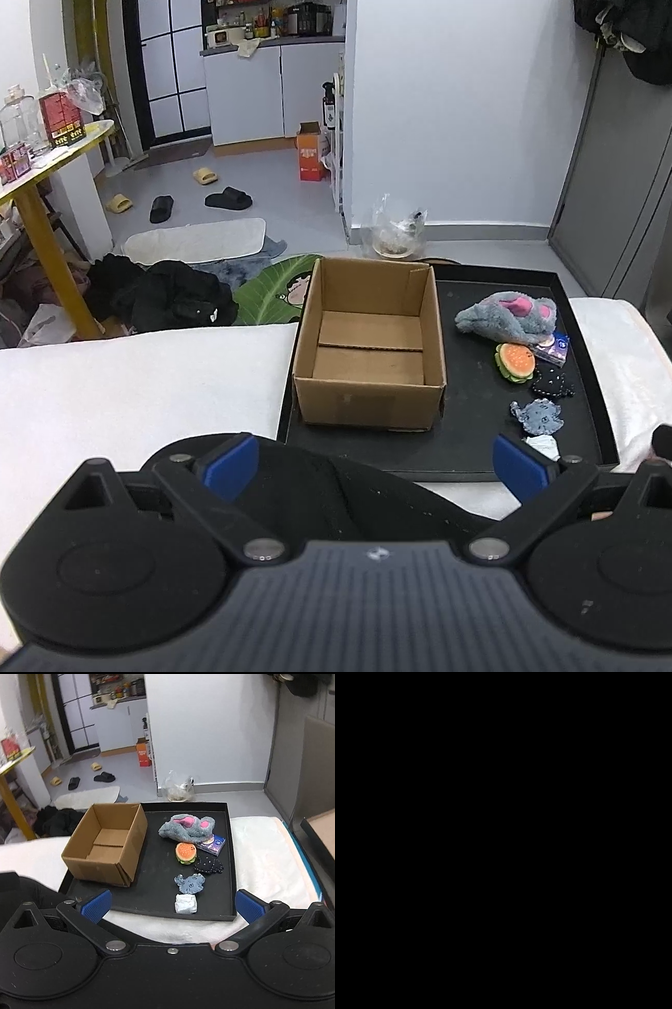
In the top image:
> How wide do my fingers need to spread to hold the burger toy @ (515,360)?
5.4 cm
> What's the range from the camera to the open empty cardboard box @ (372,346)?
50.3 cm
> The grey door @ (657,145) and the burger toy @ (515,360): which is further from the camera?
The grey door
